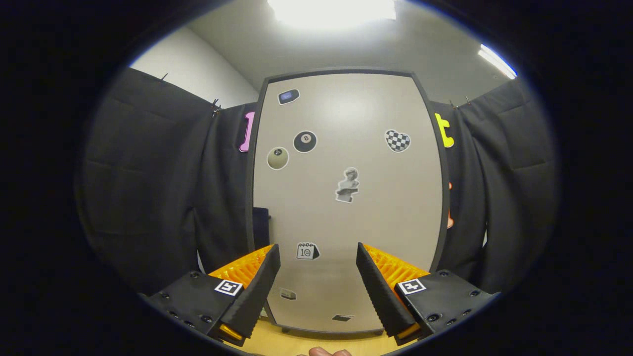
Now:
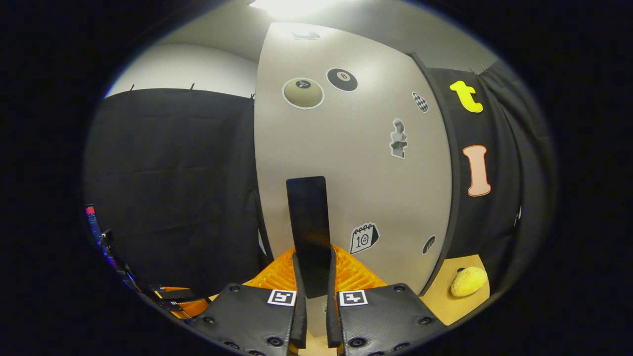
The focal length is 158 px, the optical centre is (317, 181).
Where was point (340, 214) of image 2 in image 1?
[286, 230]
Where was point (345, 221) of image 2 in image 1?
[289, 234]
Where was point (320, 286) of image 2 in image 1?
[276, 267]
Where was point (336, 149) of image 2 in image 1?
[287, 195]
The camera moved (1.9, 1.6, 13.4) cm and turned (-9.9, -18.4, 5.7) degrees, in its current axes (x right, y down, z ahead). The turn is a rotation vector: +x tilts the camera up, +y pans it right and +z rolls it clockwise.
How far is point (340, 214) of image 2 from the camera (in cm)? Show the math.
Same point in image 1: (286, 230)
Lens distortion: too large to triangulate
Estimated depth ~ 15.5 cm
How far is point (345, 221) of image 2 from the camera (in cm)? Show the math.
Same point in image 1: (289, 234)
Lens distortion: too large to triangulate
Estimated depth ~ 15.7 cm
